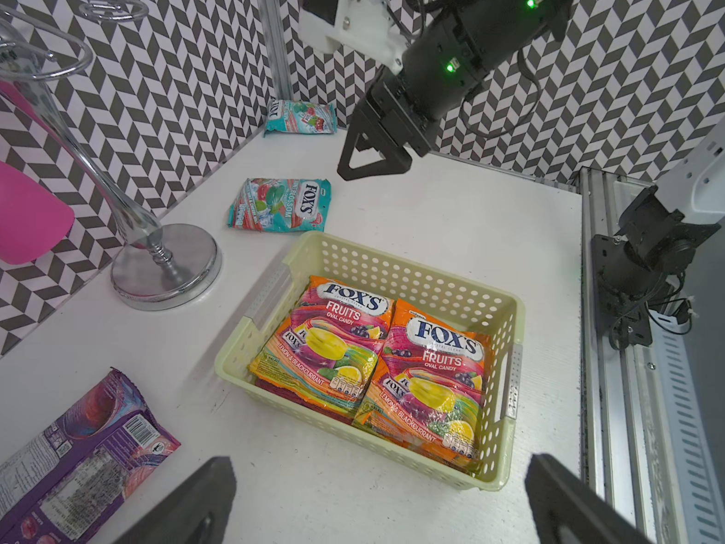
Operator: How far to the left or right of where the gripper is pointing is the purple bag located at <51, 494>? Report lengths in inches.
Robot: Just about 11.8 inches to the left.
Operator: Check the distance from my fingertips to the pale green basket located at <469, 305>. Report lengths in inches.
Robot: 13.2 inches, roughly.
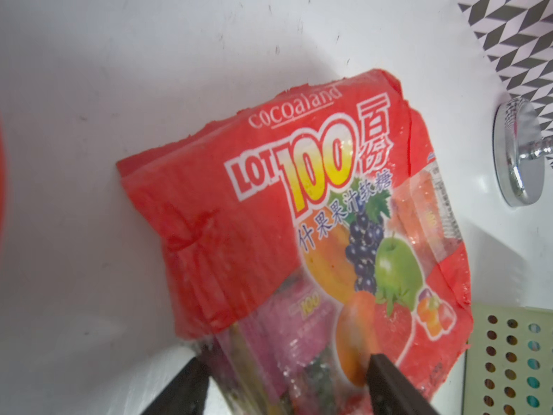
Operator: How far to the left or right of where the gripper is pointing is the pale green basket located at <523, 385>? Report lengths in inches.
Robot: Just about 8.9 inches to the right.
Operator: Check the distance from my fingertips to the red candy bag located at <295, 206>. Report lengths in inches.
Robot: 2.3 inches, roughly.
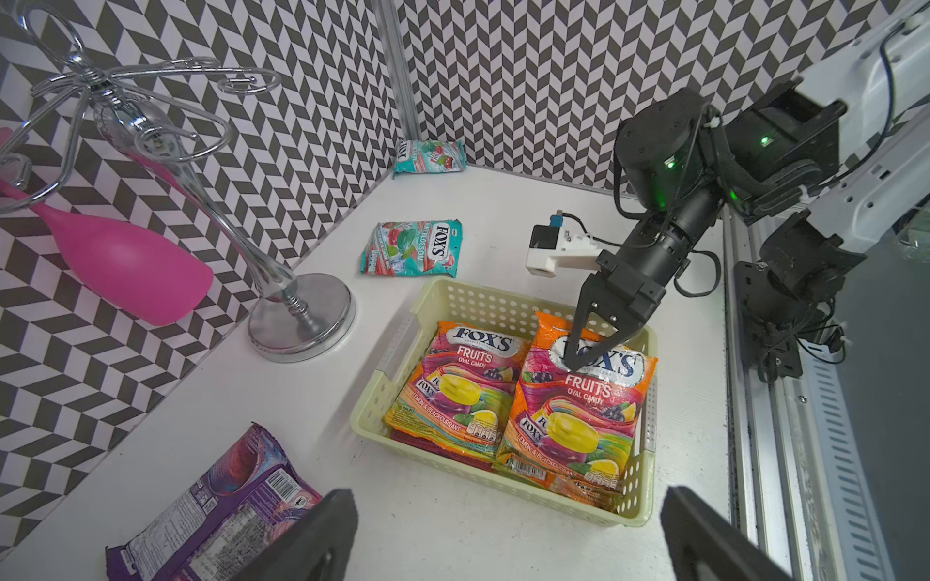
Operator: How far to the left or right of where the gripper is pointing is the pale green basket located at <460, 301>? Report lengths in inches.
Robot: Just about 1.6 inches to the left.
